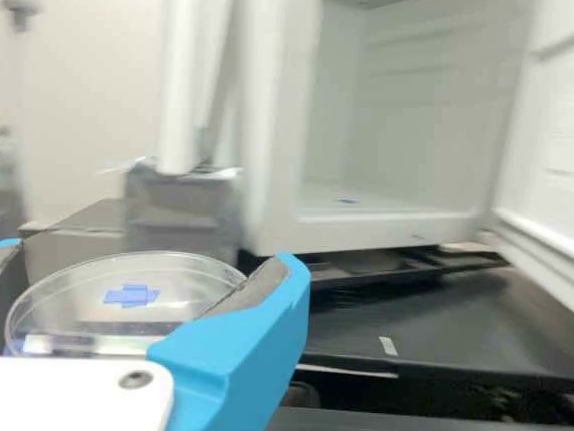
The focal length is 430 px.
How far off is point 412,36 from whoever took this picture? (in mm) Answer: ~608 mm
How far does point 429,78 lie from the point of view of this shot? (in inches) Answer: ~23 in
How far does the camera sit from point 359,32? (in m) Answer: ~0.68 m
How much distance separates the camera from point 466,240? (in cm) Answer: ~53 cm
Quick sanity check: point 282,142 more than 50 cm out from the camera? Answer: No
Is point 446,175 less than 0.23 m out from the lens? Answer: No
